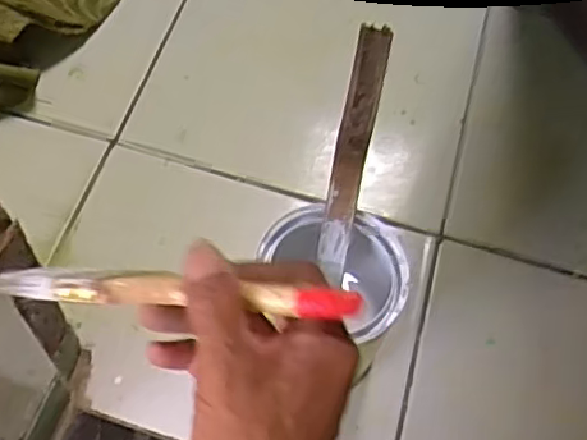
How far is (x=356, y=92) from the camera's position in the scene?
1.614 ft

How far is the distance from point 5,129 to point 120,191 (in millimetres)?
122

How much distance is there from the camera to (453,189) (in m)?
0.689

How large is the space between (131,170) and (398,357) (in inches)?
11.41

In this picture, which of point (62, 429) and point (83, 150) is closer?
point (62, 429)

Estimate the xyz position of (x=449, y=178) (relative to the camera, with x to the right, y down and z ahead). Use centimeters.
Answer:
(14.7, -3.9, 69.4)

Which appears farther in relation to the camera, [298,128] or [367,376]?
[298,128]

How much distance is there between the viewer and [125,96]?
712mm

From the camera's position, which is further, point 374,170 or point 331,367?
point 374,170

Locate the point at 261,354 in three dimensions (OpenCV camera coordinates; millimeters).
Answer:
(-13, 54, 293)

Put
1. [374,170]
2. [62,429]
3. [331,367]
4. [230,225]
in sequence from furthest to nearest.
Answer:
[374,170]
[230,225]
[62,429]
[331,367]

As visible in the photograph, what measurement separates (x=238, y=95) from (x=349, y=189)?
9.57 inches

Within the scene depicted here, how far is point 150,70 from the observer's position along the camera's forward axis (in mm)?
730

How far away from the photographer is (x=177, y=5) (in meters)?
0.773

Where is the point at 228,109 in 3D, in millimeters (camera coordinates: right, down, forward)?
(-63, -106, 706)

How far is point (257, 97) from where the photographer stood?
2.328 ft

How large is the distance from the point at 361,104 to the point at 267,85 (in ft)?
0.795

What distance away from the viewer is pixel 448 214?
0.677m

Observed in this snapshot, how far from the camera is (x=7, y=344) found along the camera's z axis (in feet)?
1.351

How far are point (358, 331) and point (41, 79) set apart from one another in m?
0.411

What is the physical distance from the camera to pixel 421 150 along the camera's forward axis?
717 mm

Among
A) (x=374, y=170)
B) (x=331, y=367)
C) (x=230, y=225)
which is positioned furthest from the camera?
(x=374, y=170)
